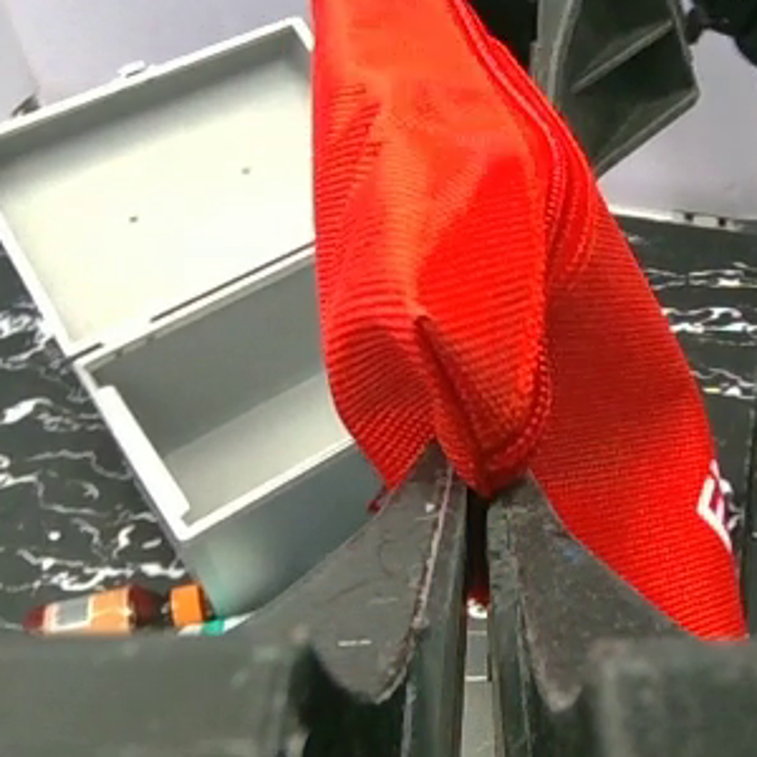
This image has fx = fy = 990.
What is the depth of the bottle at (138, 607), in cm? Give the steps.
Actual size ≈ 10.7 cm
Opposite edges: (25, 620), (208, 600)
Size in the image = sqrt((208 - 25)^2 + (620 - 600)^2) = 184 px
Depth = focal length * actual size / size in the image = 990 * 10.7 / 184 = 57.6 cm
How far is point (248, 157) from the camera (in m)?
0.712
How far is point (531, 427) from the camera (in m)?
0.120
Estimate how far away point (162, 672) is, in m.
0.033
